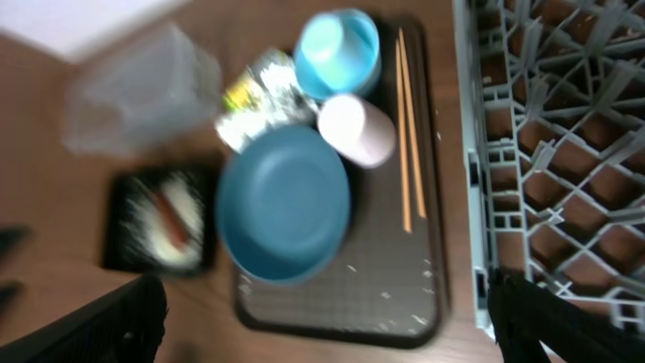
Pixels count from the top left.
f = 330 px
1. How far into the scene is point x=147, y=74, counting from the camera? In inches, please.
22.8
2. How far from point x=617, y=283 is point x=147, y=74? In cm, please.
69.7
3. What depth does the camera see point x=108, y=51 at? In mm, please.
770
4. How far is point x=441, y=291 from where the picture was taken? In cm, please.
35.1
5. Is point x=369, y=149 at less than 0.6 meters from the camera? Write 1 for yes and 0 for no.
1
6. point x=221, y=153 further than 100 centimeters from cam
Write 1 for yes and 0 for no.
0
